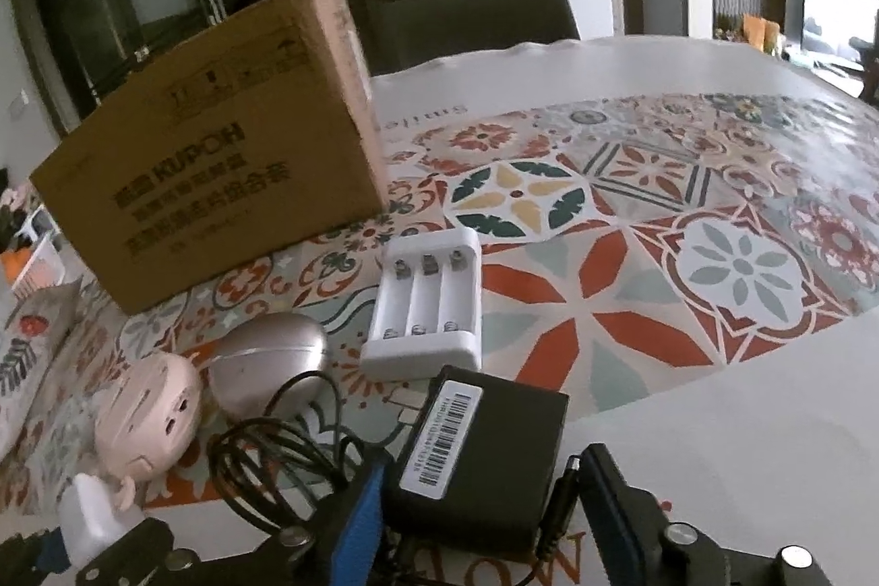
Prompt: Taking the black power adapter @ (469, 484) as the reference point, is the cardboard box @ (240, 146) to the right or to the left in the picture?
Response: left

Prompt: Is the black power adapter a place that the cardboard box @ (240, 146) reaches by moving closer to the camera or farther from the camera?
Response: closer

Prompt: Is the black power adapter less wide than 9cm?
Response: yes

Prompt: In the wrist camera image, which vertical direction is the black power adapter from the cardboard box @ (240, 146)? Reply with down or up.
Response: down

